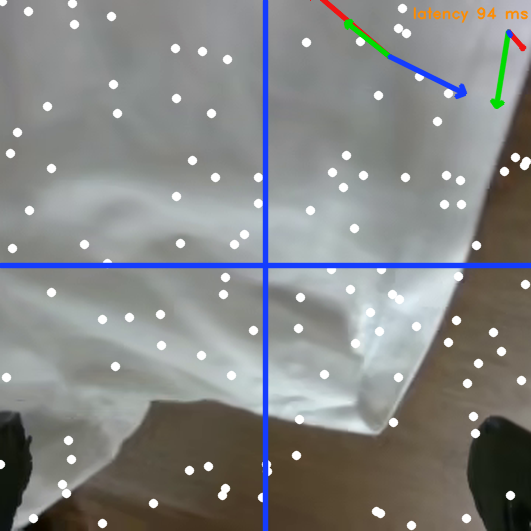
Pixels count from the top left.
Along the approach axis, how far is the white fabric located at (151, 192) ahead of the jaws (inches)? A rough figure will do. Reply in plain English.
The remaining forward travel before the fingers are even with the white fabric located at (151, 192) is 3 in.

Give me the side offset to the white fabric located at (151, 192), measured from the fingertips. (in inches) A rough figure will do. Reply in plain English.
The left/right gap between the gripper fingers and the white fabric located at (151, 192) measures 1 in left.

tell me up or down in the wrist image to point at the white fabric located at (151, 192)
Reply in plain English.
In the wrist camera image, pointing straight at the white fabric located at (151, 192) requires the gripper to move up.

